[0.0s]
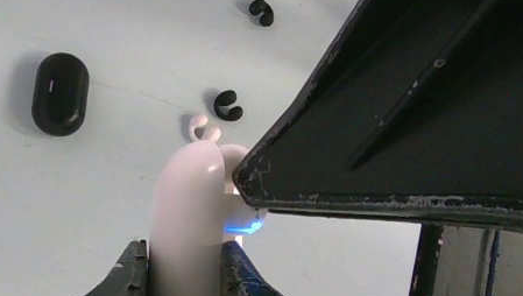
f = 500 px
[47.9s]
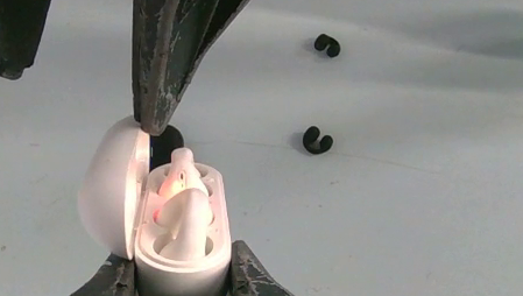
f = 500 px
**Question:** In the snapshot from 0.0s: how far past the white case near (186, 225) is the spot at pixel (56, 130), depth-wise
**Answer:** 229 mm.

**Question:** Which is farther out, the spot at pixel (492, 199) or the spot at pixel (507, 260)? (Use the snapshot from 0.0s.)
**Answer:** The spot at pixel (507, 260).

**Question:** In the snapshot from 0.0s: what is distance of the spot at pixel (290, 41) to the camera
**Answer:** 491 mm.

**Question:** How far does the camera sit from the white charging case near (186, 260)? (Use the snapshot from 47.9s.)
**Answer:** 114 mm.

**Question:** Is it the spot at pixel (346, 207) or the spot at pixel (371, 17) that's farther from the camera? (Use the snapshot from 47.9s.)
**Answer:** The spot at pixel (371, 17).

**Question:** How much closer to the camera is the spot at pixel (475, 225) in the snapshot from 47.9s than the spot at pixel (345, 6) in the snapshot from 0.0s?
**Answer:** 94 mm.

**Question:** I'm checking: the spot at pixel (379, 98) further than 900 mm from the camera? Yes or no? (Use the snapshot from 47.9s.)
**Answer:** No.

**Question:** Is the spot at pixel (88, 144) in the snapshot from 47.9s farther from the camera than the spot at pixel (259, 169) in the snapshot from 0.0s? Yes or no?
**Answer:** Yes.

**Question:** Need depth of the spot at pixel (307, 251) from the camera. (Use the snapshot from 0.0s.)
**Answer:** 425 mm.

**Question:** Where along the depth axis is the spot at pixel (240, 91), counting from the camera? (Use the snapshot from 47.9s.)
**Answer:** 498 mm.

